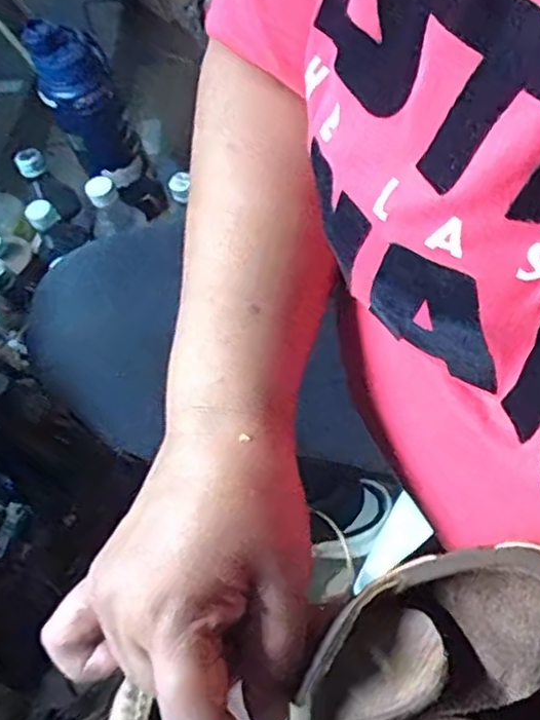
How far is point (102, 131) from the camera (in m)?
0.871
